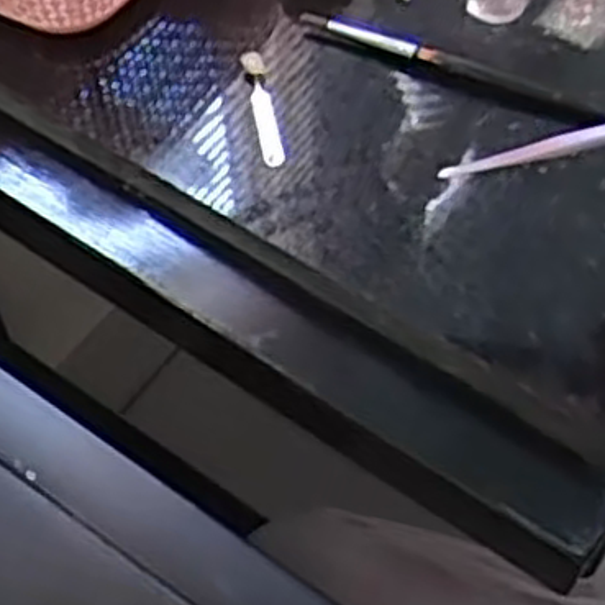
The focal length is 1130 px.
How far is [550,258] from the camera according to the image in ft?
1.384

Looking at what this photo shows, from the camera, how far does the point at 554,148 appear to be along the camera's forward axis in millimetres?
363

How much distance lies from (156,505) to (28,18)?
21.0cm

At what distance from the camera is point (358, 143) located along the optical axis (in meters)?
0.451

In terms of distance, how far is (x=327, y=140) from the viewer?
45.2 centimetres

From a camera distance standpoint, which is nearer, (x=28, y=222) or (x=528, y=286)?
(x=528, y=286)

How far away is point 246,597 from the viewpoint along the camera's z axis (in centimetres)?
41.8

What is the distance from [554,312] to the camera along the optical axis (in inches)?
16.06

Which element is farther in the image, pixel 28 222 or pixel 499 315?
pixel 28 222

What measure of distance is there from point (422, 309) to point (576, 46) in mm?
149

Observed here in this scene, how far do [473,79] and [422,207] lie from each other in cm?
6.8

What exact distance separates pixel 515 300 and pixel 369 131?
0.095 m

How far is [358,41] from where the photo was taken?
0.479m

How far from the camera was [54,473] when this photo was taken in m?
0.449

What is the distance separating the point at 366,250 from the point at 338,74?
0.093m

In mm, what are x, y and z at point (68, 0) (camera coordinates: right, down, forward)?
(-95, -122, 464)

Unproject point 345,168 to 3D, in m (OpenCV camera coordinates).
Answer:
(0.016, -0.052, 0.444)

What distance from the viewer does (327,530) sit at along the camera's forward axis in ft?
2.129

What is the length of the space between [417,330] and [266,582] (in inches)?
4.37

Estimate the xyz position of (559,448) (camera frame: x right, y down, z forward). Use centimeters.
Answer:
(9.2, 5.3, 40.7)
